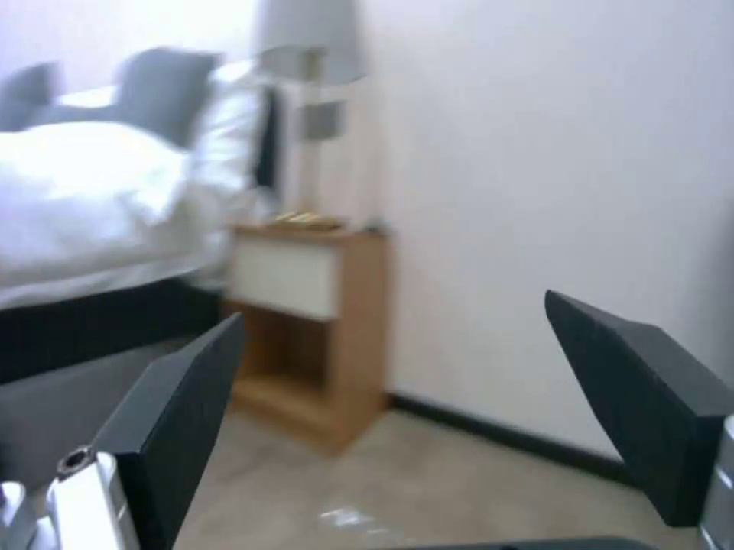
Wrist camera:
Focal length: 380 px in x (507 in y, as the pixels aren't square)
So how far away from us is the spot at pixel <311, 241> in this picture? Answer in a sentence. The camera is separated from the spot at pixel <311, 241> by 93.7 cm.
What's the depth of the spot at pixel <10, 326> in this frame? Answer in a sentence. The camera sees the spot at pixel <10, 326> at a depth of 71.7 cm.
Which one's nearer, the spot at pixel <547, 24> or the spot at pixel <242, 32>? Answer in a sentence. Of the spot at pixel <547, 24> and the spot at pixel <242, 32>, the shallower in depth is the spot at pixel <547, 24>.
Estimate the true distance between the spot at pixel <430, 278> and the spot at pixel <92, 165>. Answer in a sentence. The distance separating the spot at pixel <430, 278> and the spot at pixel <92, 165> is roughly 88.3 cm.
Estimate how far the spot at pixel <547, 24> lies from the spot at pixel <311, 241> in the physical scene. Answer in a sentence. The 3D distance between the spot at pixel <311, 241> and the spot at pixel <547, 24> comes to 73.4 cm.
